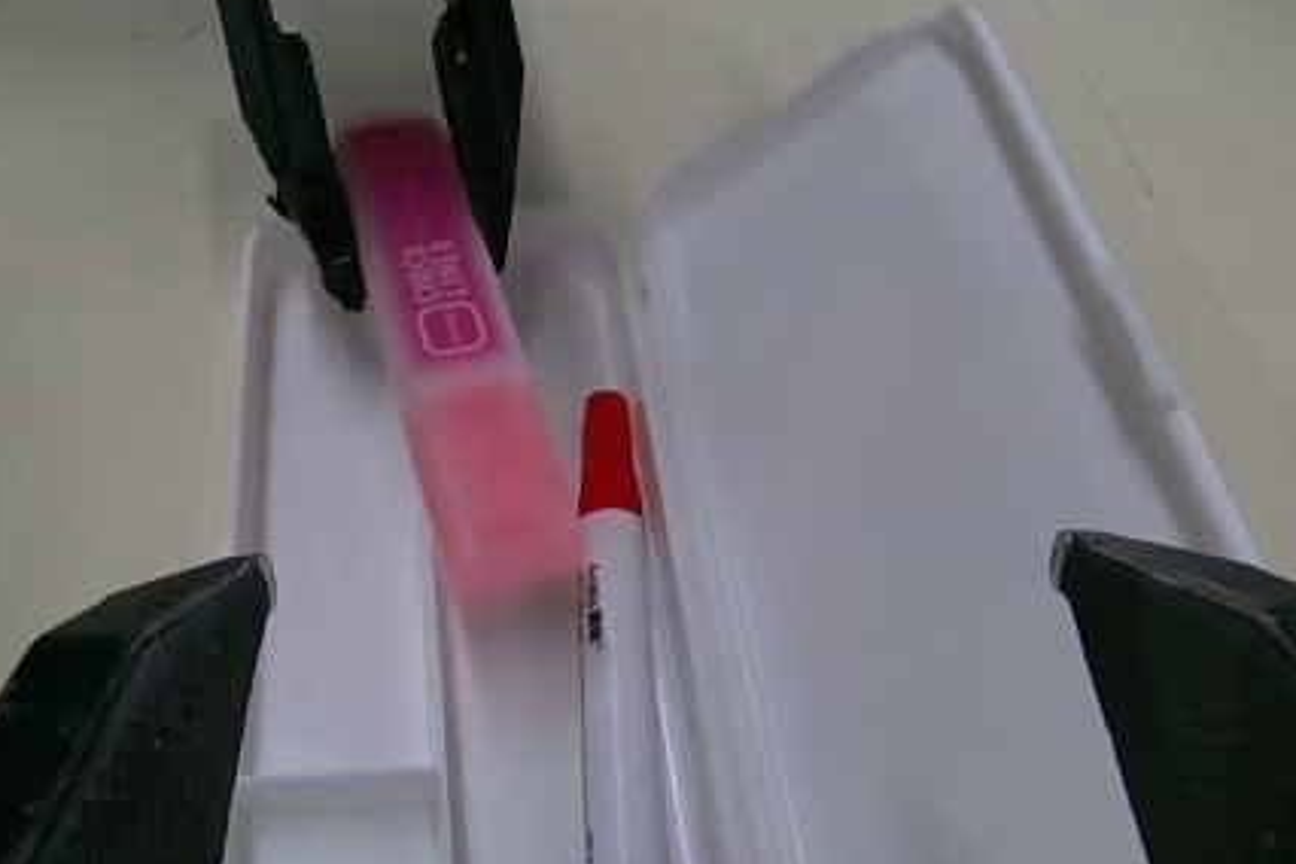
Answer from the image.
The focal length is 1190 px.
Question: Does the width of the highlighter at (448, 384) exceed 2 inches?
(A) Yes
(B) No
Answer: B

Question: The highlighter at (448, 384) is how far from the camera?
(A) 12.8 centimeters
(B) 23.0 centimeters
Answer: B

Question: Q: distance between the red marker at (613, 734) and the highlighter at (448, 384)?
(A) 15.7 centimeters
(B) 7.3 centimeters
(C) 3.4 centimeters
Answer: B

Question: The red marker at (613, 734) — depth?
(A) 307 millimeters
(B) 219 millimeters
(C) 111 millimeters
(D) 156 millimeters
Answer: B

